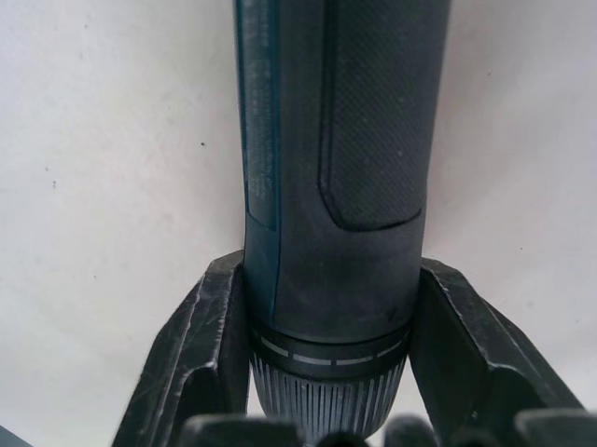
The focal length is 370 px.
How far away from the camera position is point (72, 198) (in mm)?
96

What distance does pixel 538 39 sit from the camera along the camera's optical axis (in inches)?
2.83

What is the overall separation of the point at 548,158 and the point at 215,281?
8.0 centimetres

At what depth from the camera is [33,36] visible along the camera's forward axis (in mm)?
77

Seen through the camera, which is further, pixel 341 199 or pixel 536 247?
pixel 536 247

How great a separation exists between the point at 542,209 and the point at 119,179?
0.106 m

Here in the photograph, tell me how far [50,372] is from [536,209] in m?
0.160

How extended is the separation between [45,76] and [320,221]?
0.233 feet

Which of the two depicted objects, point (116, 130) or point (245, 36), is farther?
point (116, 130)

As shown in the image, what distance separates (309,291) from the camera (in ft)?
0.225

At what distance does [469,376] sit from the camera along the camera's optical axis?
62 mm

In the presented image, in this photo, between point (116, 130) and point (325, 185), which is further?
point (116, 130)

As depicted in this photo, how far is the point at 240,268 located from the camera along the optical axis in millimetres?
81

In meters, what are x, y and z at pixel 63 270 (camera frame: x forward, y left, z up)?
(0.107, 0.070, -0.015)

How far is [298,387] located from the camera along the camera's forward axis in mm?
78

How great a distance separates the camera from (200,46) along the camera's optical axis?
0.076 metres

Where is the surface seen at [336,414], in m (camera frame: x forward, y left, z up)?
(0.080, -0.008, -0.043)

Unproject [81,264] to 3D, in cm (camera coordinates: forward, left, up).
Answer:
(10.6, 6.4, -1.3)

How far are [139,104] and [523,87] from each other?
0.275ft

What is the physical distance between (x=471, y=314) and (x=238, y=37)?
0.063 metres

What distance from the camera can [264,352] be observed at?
79 millimetres
